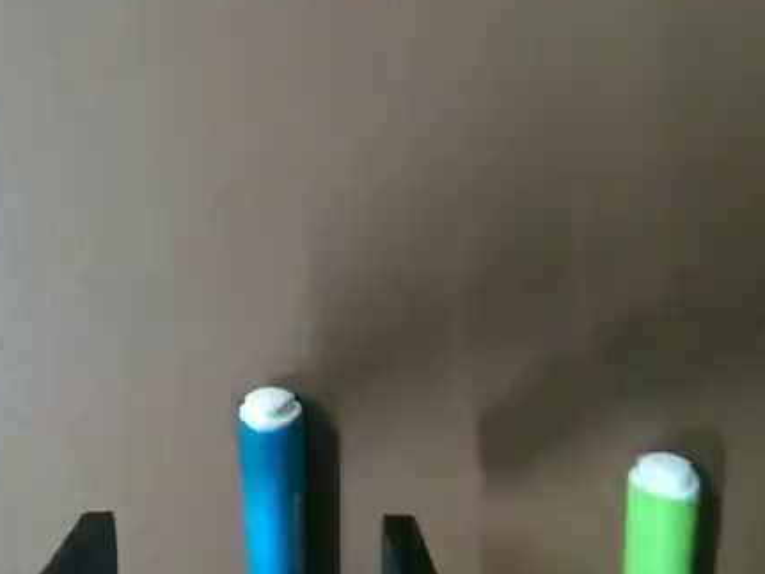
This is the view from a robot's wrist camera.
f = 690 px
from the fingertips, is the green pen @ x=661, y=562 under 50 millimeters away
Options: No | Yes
No
